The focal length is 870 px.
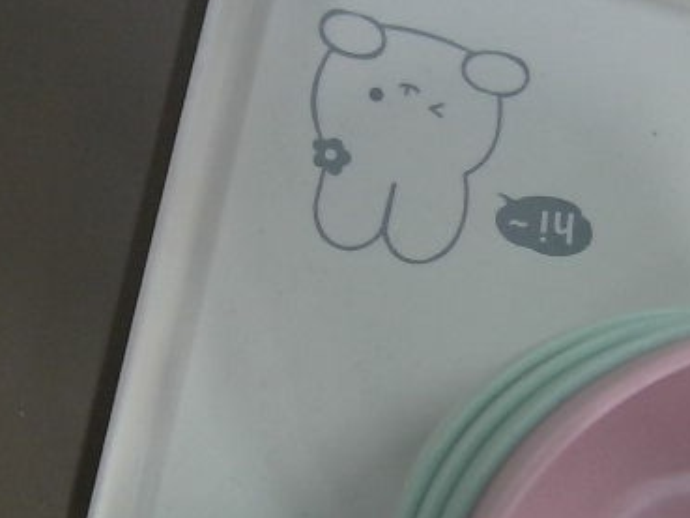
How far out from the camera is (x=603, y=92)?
24.6cm

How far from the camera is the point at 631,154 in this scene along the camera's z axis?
0.248 metres

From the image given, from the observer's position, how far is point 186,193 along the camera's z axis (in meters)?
0.226

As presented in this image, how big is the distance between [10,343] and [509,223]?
0.137m

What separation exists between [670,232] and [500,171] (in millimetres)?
53

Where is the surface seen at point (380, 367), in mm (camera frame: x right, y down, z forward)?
(10, 30, 238)

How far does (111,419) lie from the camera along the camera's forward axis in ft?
0.748

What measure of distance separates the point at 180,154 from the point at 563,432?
117 millimetres

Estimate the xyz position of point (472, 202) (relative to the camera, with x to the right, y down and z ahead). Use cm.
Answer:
(3.5, -1.6, 24.1)

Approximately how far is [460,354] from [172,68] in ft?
0.360

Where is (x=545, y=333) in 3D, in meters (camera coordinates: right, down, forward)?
(0.056, 0.021, 0.245)

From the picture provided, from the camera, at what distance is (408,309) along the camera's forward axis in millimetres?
239

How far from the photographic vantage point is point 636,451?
20.9 centimetres

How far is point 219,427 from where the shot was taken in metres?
0.231

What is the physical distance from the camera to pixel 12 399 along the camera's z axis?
22.5 centimetres

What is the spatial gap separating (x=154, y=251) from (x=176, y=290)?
12 millimetres

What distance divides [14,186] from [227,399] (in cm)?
7.8

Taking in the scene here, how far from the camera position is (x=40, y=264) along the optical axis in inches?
8.87
